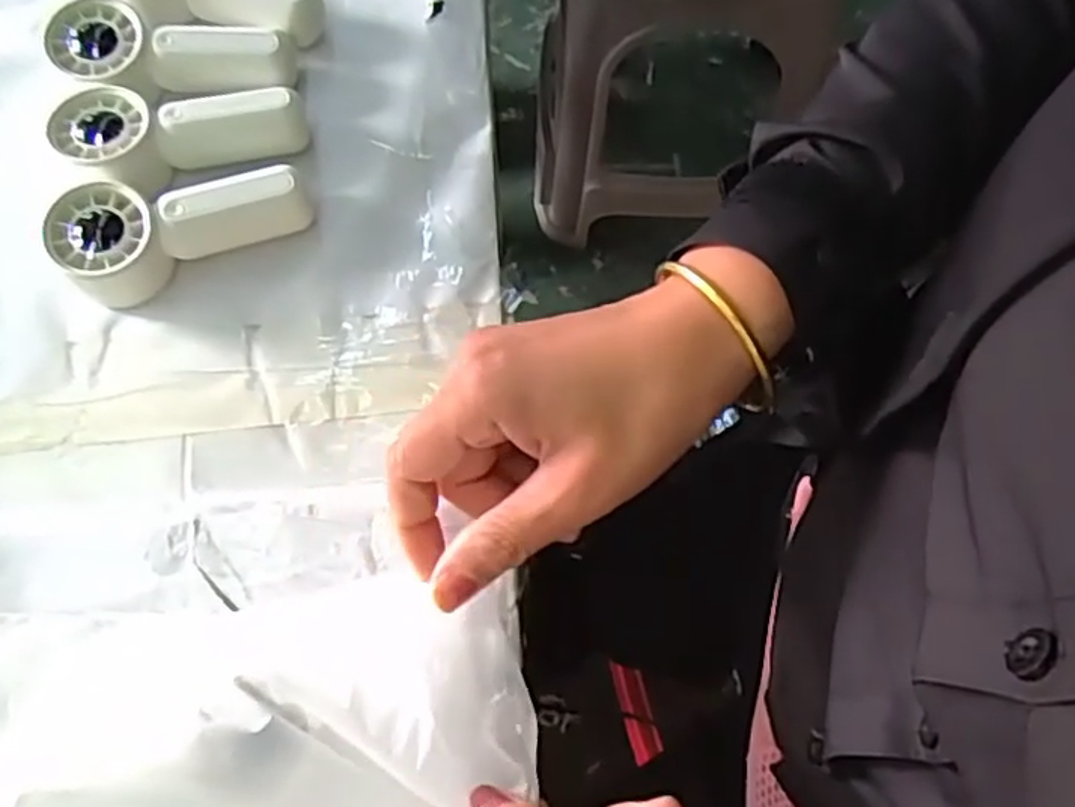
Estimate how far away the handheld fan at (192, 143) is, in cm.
41.3
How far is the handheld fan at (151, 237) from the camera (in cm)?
39.4
